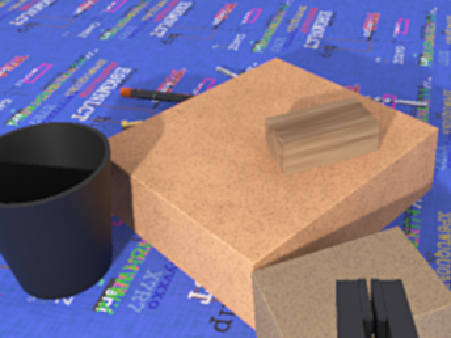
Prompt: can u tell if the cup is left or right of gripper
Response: Left.

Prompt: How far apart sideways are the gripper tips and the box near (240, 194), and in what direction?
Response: 6.2 centimetres left.

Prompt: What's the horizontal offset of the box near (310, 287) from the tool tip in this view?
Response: 1.7 centimetres left.

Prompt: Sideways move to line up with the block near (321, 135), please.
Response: 1.1 centimetres left.

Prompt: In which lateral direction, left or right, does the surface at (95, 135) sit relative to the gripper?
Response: Left.

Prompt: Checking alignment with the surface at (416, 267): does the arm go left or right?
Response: Right.

